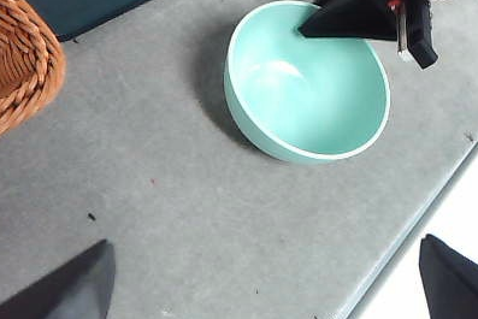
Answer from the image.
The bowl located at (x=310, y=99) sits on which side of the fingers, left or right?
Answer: Right.
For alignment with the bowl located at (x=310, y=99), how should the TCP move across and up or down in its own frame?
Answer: Right by 3.1cm and down by 6.1cm.
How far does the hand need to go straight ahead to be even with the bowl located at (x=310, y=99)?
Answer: 29.8cm.
